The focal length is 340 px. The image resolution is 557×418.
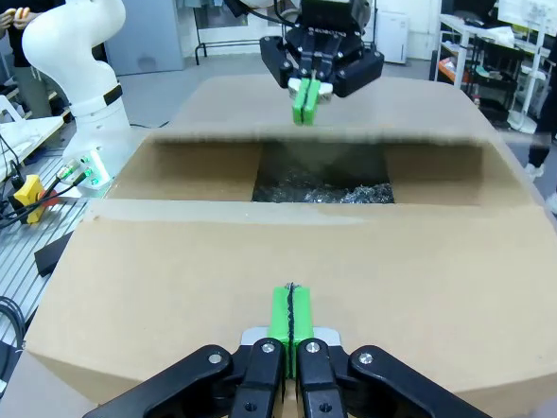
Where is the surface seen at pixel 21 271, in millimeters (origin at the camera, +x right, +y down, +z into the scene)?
(-488, 119, 510)

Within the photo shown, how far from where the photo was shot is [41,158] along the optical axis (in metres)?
0.822

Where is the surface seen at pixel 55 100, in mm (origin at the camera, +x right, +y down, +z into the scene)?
(-2212, -1081, 2766)

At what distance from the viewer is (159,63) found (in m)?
3.579

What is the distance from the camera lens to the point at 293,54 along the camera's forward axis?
32.3 centimetres

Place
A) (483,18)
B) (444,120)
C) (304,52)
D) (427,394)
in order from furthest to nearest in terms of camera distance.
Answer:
1. (483,18)
2. (444,120)
3. (304,52)
4. (427,394)

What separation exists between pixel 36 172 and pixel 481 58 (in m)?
2.898

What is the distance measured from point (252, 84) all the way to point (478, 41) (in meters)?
2.340

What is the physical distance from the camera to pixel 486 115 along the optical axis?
7.619 ft

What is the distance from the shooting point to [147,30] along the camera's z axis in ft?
10.843

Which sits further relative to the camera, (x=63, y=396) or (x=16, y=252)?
(x=16, y=252)

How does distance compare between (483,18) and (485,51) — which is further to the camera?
(483,18)

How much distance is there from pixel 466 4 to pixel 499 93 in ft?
4.665

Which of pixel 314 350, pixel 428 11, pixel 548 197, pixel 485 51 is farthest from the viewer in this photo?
pixel 428 11

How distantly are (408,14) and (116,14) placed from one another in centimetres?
380.1

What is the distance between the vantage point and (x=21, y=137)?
0.797 m

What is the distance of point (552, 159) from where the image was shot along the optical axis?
2.014 meters

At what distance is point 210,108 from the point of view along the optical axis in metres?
0.610

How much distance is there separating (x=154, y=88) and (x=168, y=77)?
0.352m

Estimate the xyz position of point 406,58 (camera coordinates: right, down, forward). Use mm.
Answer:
(1534, -1806, 3629)

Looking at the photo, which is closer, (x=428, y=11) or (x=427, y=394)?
(x=427, y=394)

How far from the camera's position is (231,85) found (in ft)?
2.285

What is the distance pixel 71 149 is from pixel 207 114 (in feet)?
1.087
